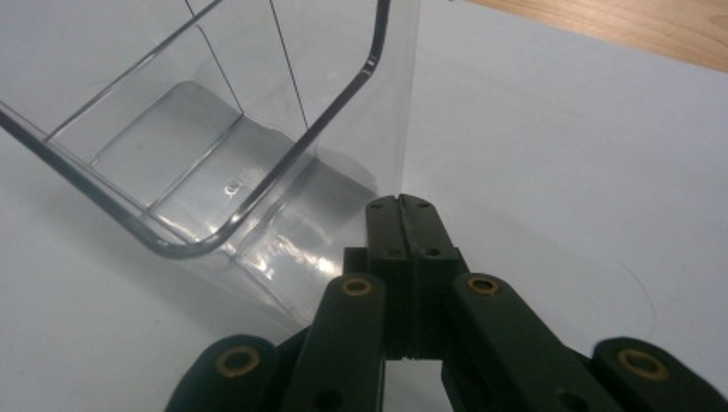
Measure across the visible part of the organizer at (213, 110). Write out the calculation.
Real size ~ 17.4 cm
Edges: (24, 145), (402, 145)
Size in pixels = 402 - 24 = 378 px
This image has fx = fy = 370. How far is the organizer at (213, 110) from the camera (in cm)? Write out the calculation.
Depth = focal length * real size / size in pixels = 370 * 17.4 / 378 = 17.0 cm
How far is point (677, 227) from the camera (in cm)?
13.7
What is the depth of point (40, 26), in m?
0.209
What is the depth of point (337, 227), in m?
0.139
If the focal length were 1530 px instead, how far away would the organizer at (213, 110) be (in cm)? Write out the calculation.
Depth = focal length * real size / size in pixels = 1530 * 17.4 / 378 = 70.4 cm
